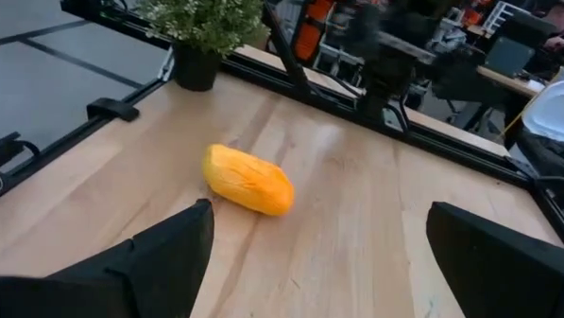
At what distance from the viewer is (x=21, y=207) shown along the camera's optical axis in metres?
0.285

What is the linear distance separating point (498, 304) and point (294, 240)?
0.282 metres

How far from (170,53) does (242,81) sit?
0.140m

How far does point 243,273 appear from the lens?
0.298 metres

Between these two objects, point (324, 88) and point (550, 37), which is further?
point (550, 37)

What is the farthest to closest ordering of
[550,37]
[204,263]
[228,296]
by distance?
[550,37] → [228,296] → [204,263]

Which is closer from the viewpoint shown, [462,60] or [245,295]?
[245,295]

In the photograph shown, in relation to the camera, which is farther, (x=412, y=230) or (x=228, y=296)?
(x=412, y=230)

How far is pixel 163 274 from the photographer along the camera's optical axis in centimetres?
7.2

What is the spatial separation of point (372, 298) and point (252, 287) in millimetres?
129

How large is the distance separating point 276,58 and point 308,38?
199.5 centimetres

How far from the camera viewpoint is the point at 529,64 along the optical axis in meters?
1.818

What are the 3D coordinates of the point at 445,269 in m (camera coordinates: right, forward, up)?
(0.051, 0.092, -0.034)

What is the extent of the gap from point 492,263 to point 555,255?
13 mm

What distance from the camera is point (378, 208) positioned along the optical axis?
1.408 feet

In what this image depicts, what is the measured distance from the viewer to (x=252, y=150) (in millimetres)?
447

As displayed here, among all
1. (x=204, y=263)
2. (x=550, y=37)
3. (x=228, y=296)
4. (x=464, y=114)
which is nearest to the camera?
(x=204, y=263)

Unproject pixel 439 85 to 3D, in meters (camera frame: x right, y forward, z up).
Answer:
(0.187, 0.353, 0.087)

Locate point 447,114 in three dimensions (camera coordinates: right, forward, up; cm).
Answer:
(165.9, 299.3, 45.0)

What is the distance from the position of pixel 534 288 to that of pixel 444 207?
1.36 inches

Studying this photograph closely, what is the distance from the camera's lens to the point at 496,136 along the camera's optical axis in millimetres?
1975

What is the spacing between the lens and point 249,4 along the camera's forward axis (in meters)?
0.418

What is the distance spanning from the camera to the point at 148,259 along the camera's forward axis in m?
0.066
